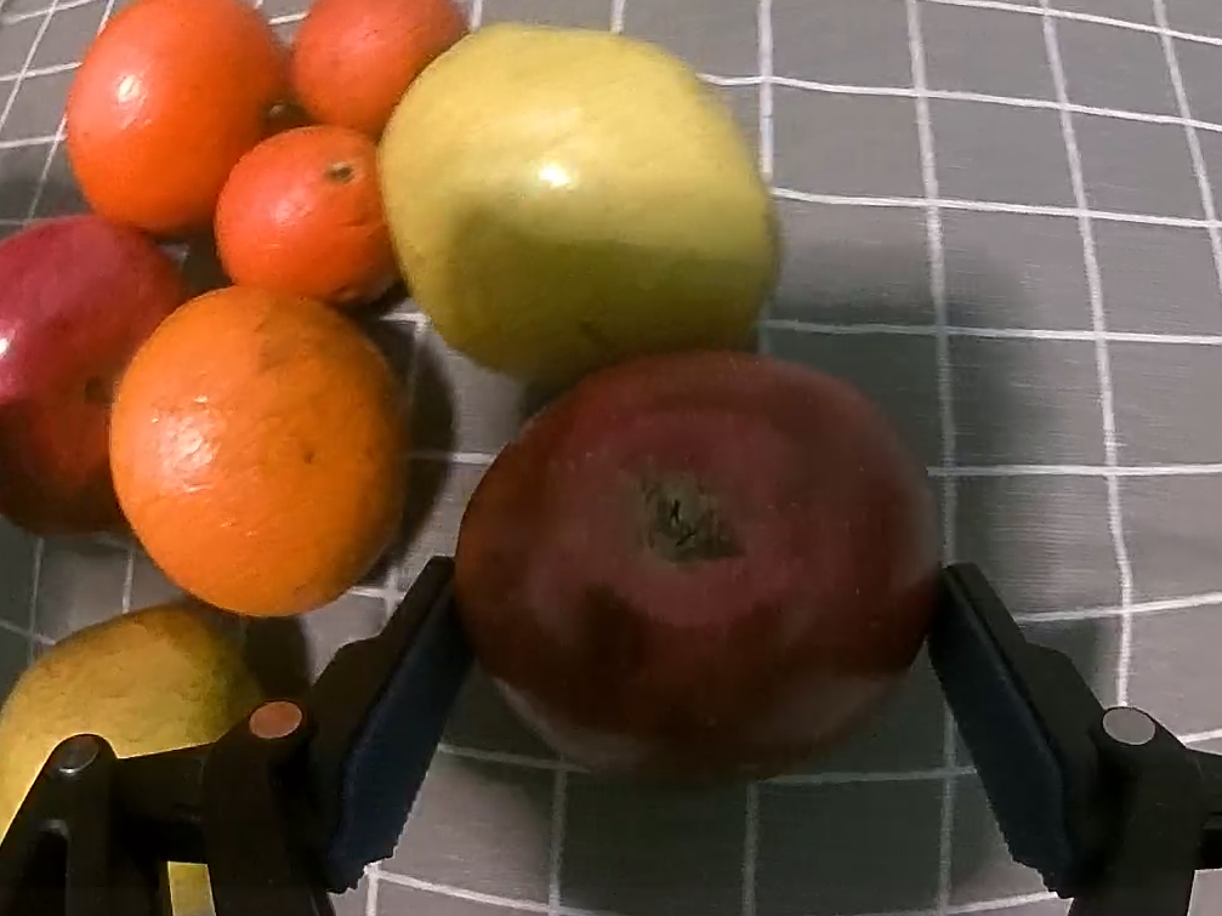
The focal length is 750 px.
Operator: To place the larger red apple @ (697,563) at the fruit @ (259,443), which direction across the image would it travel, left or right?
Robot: left
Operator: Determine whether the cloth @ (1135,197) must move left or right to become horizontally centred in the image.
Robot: left
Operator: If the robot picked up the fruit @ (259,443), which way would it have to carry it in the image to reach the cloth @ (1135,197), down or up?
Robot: up
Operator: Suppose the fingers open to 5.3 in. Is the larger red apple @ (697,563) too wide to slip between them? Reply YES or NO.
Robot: NO
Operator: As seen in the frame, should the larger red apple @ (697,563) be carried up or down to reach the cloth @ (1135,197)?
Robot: up
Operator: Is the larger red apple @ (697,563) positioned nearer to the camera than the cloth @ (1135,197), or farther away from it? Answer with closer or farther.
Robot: closer
